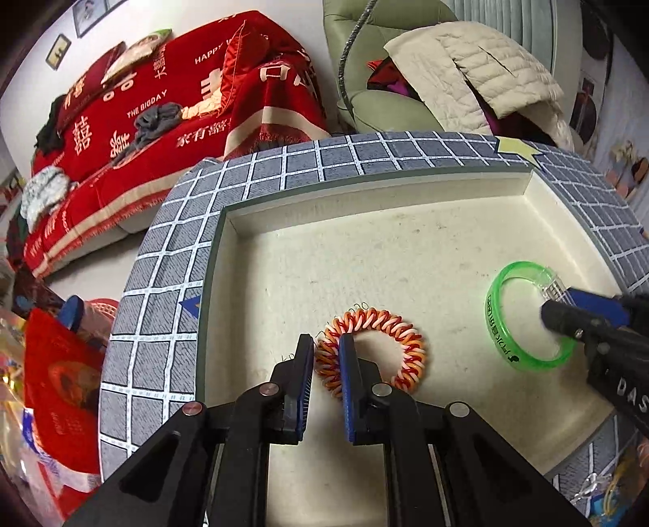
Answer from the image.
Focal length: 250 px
(1) What's the as-the-crow-flies distance from the spot at [350, 299] to the spot at [266, 389]? Give it in cm. Use a full sentence.
Solution: The 3D distance between the spot at [350, 299] and the spot at [266, 389] comes to 8.6 centimetres.
(2) What's the as-the-crow-flies distance from the spot at [241, 238] to the spot at [464, 258]? Give it in cm. Use a full sentence.
Solution: The 3D distance between the spot at [241, 238] and the spot at [464, 258] comes to 16.5 centimetres.
(3) What's the as-the-crow-flies distance from the spot at [530, 249] to the spot at [534, 254]? Give it in cm. Use a full sentence.
Solution: The 3D distance between the spot at [530, 249] and the spot at [534, 254] comes to 0.6 centimetres.
(4) How far back from the lens is the spot at [266, 389]? Give it in cm. Use a full sentence.
Solution: The spot at [266, 389] sits 7.4 centimetres from the camera.
(5) which one closer to camera, the spot at [464, 258] or the spot at [241, 238]? Use a full sentence.
Solution: In the comparison between the spot at [464, 258] and the spot at [241, 238], the closer to the camera is the spot at [464, 258].
